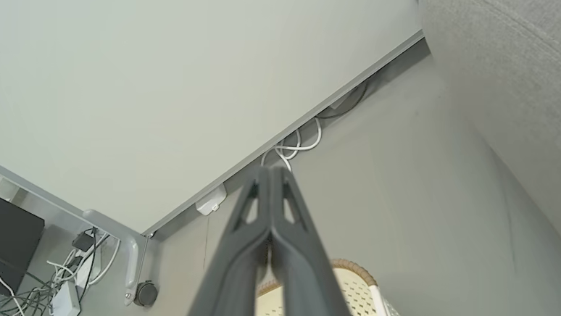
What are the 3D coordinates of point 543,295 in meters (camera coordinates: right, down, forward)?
(0.328, 0.171, 0.435)

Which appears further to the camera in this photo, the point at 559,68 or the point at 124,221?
the point at 124,221

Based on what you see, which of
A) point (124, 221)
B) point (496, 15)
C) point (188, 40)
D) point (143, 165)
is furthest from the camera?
point (124, 221)

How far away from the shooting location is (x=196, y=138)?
84.2 cm

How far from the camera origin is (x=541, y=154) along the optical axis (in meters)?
0.263

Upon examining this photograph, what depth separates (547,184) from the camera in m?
0.281

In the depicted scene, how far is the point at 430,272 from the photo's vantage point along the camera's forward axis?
0.538 meters

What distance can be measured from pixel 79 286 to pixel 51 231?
3.001ft

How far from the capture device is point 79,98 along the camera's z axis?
734 mm

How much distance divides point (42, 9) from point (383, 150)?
27.57 inches

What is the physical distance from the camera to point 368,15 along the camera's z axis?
2.350ft

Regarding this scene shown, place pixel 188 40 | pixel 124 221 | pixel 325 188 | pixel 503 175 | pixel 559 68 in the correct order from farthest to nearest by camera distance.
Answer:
pixel 124 221, pixel 325 188, pixel 188 40, pixel 503 175, pixel 559 68

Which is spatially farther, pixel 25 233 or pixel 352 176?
pixel 25 233

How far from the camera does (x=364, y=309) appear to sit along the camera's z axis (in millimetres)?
479

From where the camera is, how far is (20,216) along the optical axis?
6.679 ft

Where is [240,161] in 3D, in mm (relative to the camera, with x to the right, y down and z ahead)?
(-105, 9, 906)

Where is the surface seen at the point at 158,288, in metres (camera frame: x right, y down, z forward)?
(-0.337, 0.360, 0.959)

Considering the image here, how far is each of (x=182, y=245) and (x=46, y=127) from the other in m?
0.465

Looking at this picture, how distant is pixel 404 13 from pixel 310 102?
10.55 inches

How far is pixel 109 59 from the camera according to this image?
0.694 meters

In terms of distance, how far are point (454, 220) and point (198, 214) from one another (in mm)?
716

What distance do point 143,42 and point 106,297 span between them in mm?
850

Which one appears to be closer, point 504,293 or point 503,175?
point 504,293
